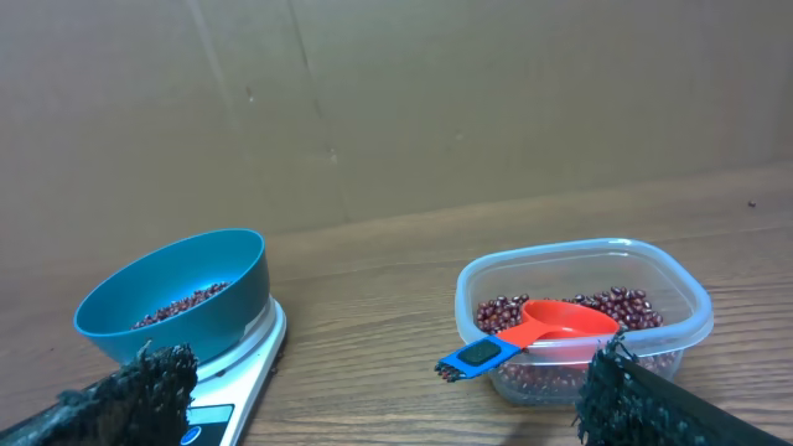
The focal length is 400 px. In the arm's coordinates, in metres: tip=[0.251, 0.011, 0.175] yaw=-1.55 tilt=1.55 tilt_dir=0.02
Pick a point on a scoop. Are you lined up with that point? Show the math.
Scoop: pixel (554, 320)
Spot straight below the gripper: below the image
Offset right in the image ≈ 0.088 m
Offset up in the image ≈ 0.154 m
Image right, in the arm's axes = (cos(yaw), sin(yaw)) = (cos(-1.55), sin(-1.55)) = (0.021, -1.000)
Image up, in the arm's axes = (-sin(yaw), cos(yaw)) = (1.000, 0.021)
Move = offset right * image right + offset up * image up = 0.088 * (0.021, -1.000) + 0.154 * (1.000, 0.021) = (0.156, -0.085) m
Goal = tip + move = (0.251, 0.011) + (0.156, -0.085) = (0.407, -0.074) m
Distance to move = sqrt(0.156^2 + (-0.085)^2) = 0.178 m
Lined up (within 0.02 m)? 0.178 >= 0.02, so no
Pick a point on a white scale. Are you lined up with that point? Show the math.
White scale: pixel (232, 377)
Spot straight below the gripper: below the image
Offset right in the image ≈ -0.177 m
Offset up in the image ≈ 0.185 m
Image right, in the arm's axes = (cos(yaw), sin(yaw)) = (cos(-1.55), sin(-1.55)) = (0.021, -1.000)
Image up, in the arm's axes = (-sin(yaw), cos(yaw)) = (1.000, 0.021)
Move = offset right * image right + offset up * image up = -0.177 * (0.021, -1.000) + 0.185 * (1.000, 0.021) = (0.181, 0.181) m
Goal = tip + move = (0.251, 0.011) + (0.181, 0.181) = (0.432, 0.192) m
Distance to move = sqrt(0.181^2 + 0.181^2) = 0.256 m
Lined up (within 0.02 m)? 0.256 >= 0.02, so no
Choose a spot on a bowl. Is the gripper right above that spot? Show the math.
Bowl: pixel (218, 255)
Spot straight below the gripper: below the image
Offset right in the image ≈ -0.223 m
Offset up in the image ≈ 0.314 m
Image right, in the arm's axes = (cos(yaw), sin(yaw)) = (cos(-1.55), sin(-1.55)) = (0.021, -1.000)
Image up, in the arm's axes = (-sin(yaw), cos(yaw)) = (1.000, 0.021)
Move = offset right * image right + offset up * image up = -0.223 * (0.021, -1.000) + 0.314 * (1.000, 0.021) = (0.309, 0.230) m
Goal = tip + move = (0.251, 0.011) + (0.309, 0.230) = (0.560, 0.241) m
Distance to move = sqrt(0.309^2 + 0.230^2) = 0.385 m
Lined up (within 0.02 m)? 0.385 >= 0.02, so no
